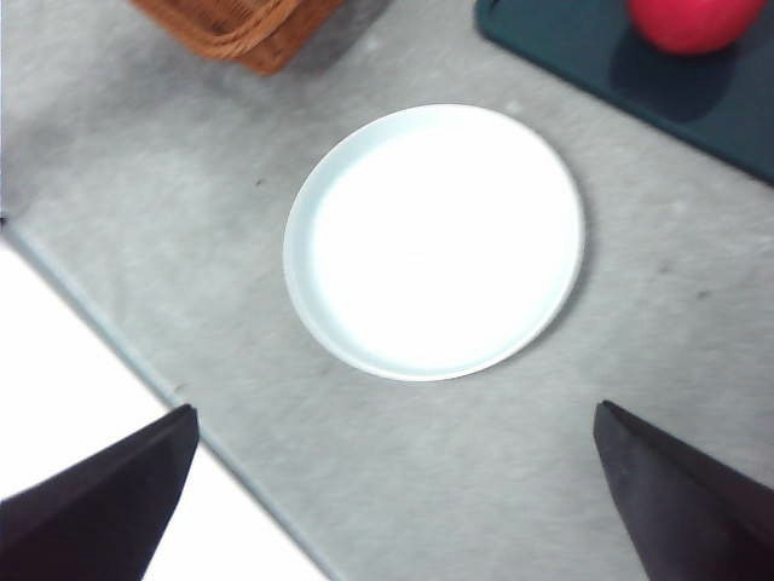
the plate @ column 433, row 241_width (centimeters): 19
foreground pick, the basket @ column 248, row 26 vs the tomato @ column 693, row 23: tomato
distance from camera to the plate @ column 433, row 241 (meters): 0.35
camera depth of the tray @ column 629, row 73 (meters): 0.36
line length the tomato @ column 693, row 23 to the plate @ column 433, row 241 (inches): 8
